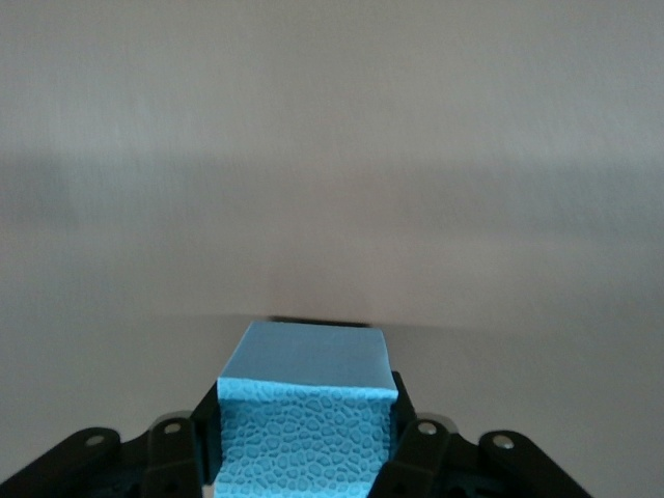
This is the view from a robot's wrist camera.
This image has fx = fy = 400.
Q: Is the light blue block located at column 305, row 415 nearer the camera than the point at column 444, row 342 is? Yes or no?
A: yes
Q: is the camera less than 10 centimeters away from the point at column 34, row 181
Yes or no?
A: no
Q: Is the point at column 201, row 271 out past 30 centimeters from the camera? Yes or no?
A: no
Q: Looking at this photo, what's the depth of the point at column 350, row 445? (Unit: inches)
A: 5.1
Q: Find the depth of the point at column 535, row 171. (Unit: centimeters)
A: 17.6
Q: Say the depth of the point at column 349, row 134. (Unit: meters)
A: 0.176
